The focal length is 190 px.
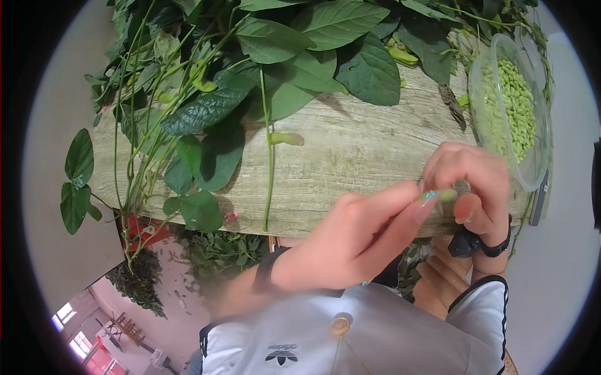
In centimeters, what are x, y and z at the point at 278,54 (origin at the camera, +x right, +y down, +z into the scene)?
(-3.3, -12.4, 14.8)

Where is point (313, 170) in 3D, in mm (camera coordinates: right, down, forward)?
(-1, -18, 206)

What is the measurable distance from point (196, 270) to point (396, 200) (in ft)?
4.49

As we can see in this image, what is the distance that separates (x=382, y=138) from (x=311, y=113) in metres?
0.08

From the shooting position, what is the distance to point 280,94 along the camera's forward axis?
188 millimetres

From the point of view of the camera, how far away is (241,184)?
208 mm

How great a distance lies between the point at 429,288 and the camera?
0.76 metres

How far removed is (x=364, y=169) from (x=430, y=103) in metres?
0.12

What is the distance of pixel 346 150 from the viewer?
20.2 centimetres

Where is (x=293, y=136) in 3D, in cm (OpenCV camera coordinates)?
(-2.2, -5.2, 19.6)

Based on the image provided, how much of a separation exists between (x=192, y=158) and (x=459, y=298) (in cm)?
45.4

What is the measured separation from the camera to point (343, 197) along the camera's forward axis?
0.458 feet

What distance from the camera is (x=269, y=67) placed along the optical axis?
6.72 inches

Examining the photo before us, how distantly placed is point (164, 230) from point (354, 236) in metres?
1.21

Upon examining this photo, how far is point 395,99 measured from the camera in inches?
7.43

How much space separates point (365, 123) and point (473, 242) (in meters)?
0.21

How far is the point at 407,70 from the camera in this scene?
0.602 ft

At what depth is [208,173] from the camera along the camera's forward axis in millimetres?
194
